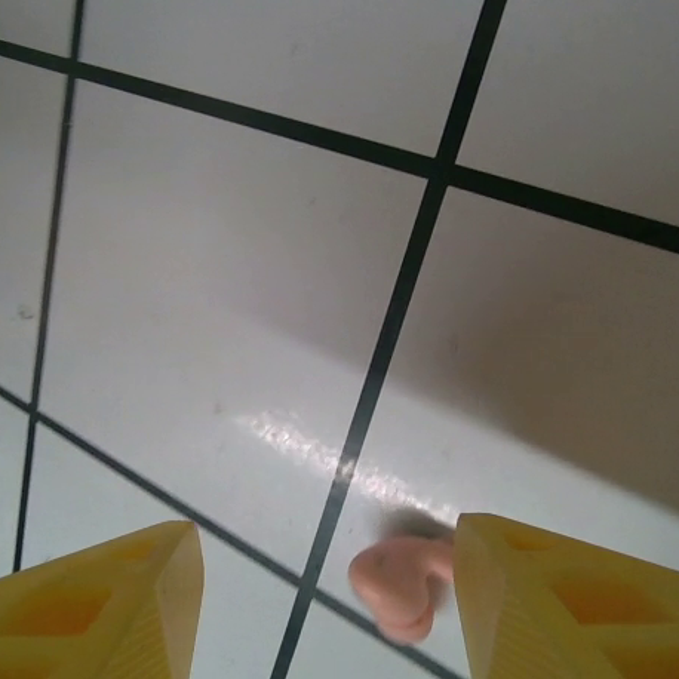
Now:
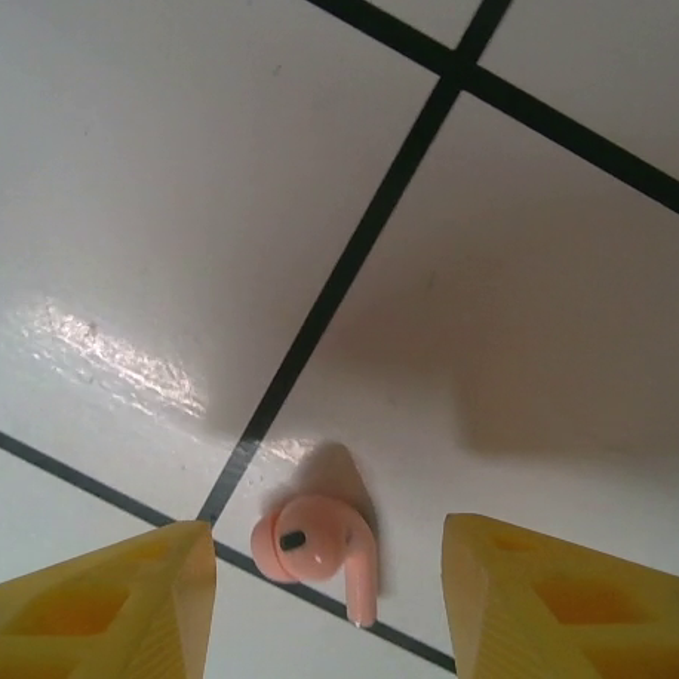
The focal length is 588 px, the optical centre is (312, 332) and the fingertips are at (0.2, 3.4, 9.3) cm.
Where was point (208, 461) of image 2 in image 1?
[308, 516]
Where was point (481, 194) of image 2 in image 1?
[482, 264]
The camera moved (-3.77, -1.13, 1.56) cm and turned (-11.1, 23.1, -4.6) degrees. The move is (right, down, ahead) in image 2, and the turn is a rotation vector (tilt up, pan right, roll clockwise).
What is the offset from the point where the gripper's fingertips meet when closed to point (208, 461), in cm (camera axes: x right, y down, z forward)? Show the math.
Match in image 1: (308, 516)
Lens distortion: small
Without the rotation = (308, 516) rotated by (11.1, -23.1, 4.6) degrees = (50, 395)
Disparity in x = 50 - 208 = -158 px
Pixels from centre = 50 - 312 = -262 px
Depth = (focal length × move right - pixels from centre × move ahead) / disparity = (588 × (-3.77) - (-262) × 1.56) / (-158) = (-2216.76 - (-408.72)) / (-158) = -1808.04 / (-158) = 11.4 cm
Right of the camera = (x - centre x) × depth / focal length = (208 - 312) × 11.4 / 588 = -2.0 cm
Down from the camera = (y - centre y) × depth / focal length = (461 - 332) × 11.4 / 588 = 2.5 cm
Offset = (right, down, depth) - fingertips = (-2.0, 2.5, 11.4) - (0.2, 3.4, 9.3) = (-2.2, -0.9, 2.1) cm
Between the fingers? no
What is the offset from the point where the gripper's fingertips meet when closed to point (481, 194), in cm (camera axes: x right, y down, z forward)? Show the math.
Match in image 1: (482, 264)
Lens distortion: small
Without the rotation = (482, 264) rotated by (11.1, -23.1, 4.6) degrees = (251, 152)
Disparity in x = 251 - 481 = -230 px
Pixels from centre = 251 - 312 = -61 px
Depth = (focal length × move right - pixels from centre × move ahead) / disparity = (588 × (-3.77) - (-61) × 1.56) / (-230) = (-2216.76 - (-95.16)) / (-230) = -2121.6 / (-230) = 9.2 cm
Right of the camera = (x - centre x) × depth / focal length = (481 - 312) × 9.2 / 588 = 2.6 cm
Down from the camera = (y - centre y) × depth / focal length = (194 - 332) × 9.2 / 588 = -2.2 cm
Offset = (right, down, depth) - fingertips = (2.6, -2.2, 9.2) - (0.2, 3.4, 9.3) = (2.4, -5.6, -0.1) cm
Between the fingers? no
